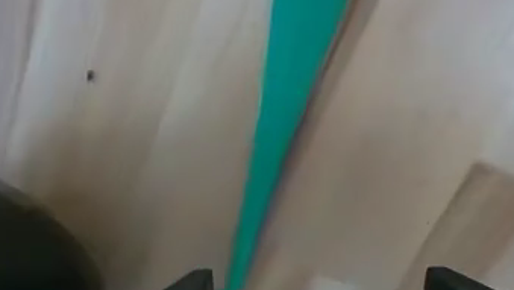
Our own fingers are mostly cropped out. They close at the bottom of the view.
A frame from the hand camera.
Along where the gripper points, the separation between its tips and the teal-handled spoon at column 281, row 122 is 4.3cm.
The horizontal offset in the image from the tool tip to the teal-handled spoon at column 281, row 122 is 0.9cm to the left.
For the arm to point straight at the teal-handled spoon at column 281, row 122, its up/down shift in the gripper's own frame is 2.9cm up.
